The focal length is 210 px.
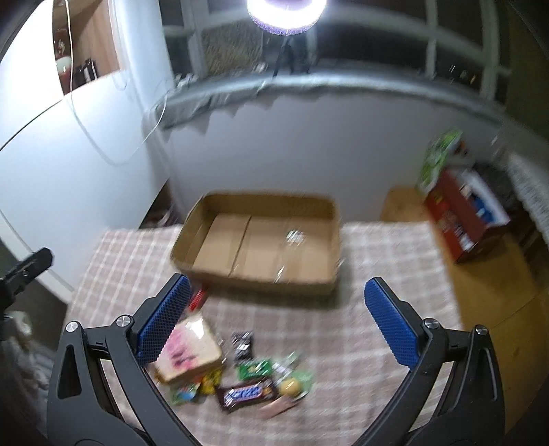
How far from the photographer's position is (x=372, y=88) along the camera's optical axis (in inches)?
21.14

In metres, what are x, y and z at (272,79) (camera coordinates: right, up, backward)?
(-0.009, 0.443, -0.578)

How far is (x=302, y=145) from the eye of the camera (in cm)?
71.4

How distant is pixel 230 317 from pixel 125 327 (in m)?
0.258

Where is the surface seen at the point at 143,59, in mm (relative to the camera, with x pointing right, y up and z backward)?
(-513, 610, -524)

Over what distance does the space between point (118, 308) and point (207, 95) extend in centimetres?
65.2

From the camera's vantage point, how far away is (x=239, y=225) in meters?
0.412

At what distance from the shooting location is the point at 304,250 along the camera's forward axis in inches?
13.93

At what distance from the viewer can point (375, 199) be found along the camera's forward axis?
86.7cm

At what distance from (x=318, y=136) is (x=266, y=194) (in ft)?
1.366

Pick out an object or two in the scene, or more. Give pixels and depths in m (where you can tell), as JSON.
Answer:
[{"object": "green carton", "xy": [439, 157], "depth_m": 0.598}, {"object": "pink-printed bread packet", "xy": [187, 350], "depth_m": 0.223}, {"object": "empty cardboard box", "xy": [264, 240], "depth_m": 0.383}, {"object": "checked tablecloth", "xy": [349, 343], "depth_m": 0.241}, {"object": "red box", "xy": [463, 212]}, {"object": "grey window sill", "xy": [308, 85]}]

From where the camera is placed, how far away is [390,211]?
80.9cm

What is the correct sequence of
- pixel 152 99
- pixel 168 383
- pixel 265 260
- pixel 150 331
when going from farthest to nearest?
1. pixel 152 99
2. pixel 265 260
3. pixel 168 383
4. pixel 150 331

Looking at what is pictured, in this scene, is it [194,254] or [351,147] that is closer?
[194,254]

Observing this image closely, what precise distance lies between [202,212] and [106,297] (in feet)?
0.952

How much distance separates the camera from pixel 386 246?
343 millimetres

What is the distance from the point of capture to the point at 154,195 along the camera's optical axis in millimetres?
742

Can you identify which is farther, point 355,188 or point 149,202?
point 355,188
